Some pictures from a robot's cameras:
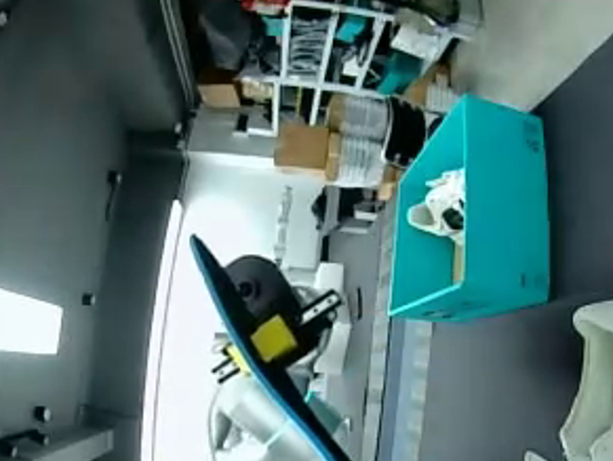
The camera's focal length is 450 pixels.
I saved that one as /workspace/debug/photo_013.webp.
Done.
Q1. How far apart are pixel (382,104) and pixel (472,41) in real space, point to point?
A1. 89 cm.

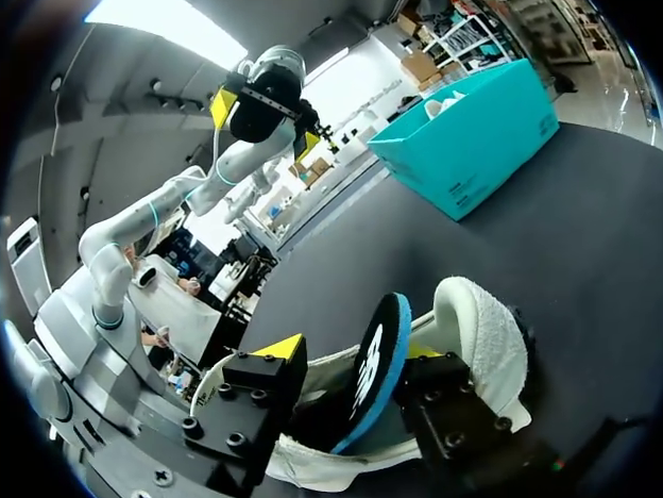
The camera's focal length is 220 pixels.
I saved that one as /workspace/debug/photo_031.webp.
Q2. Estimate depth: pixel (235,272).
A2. 525 cm.

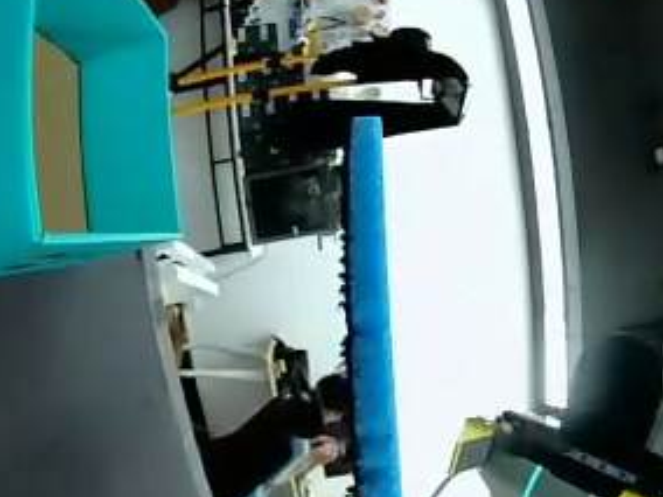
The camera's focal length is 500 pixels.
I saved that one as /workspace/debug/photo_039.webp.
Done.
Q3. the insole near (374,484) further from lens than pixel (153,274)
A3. No.

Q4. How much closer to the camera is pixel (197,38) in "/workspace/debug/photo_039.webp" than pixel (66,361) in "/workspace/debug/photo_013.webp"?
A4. 104 cm.

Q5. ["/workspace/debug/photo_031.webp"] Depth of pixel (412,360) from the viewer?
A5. 8 cm.

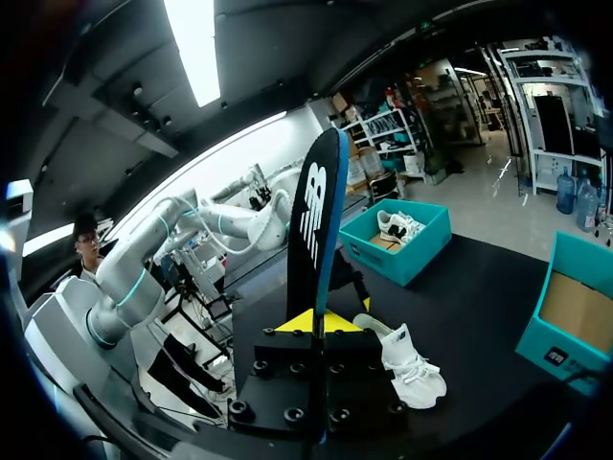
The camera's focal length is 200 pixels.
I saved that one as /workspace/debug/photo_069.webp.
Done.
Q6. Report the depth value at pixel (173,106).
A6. 231 cm.

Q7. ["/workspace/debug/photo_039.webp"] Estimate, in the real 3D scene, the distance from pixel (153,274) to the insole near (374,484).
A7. 89 cm.

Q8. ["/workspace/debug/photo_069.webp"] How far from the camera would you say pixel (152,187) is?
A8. 352 cm.

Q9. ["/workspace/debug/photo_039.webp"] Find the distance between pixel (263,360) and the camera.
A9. 308 cm.

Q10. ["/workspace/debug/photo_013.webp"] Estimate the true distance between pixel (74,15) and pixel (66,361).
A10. 340 cm.

